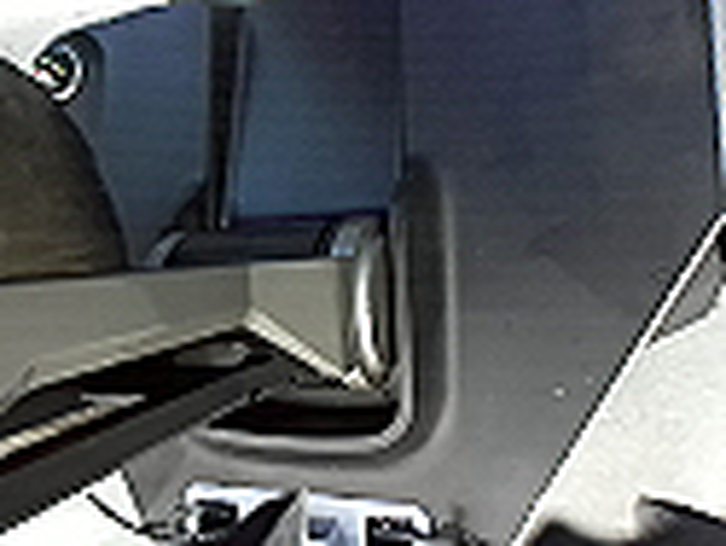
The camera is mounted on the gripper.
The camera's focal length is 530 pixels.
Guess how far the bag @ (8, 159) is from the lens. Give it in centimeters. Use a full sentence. The z-distance from the camera to the bag @ (8, 159) is 28.4 cm.
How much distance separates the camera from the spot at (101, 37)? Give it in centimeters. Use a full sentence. The spot at (101, 37) lies at roughly 52.5 cm from the camera.
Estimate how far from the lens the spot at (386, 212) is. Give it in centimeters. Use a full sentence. From the lens, the spot at (386, 212) is about 41.1 cm away.
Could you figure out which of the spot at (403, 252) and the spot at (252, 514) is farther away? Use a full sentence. Depth comparison of the spot at (403, 252) and the spot at (252, 514): the farther is the spot at (403, 252).
